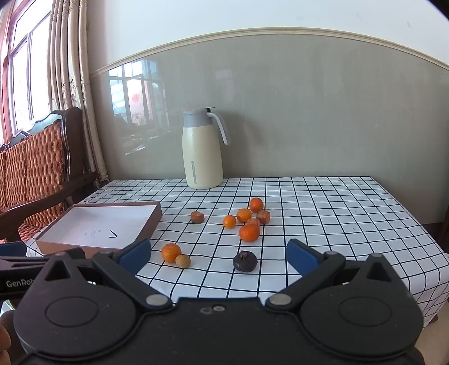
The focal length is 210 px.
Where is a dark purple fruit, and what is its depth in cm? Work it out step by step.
Pixel: (244, 261)
Opposite edges: (233, 258), (256, 265)
Span in the image = √((256 − 233)² + (265 − 258)²) = 24 px
True span ≈ 4.2 cm
Depth = focal length × true span ÷ span in the image = 210 × 4.2 ÷ 24 = 36.8 cm
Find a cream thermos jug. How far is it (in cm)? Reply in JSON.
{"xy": [202, 150], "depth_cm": 67.6}
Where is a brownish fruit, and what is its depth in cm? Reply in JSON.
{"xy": [197, 217], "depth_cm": 51.7}
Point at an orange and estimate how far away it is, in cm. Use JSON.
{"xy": [171, 252], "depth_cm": 38.3}
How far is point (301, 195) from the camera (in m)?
0.608
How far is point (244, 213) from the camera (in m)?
0.498
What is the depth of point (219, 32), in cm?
62.6
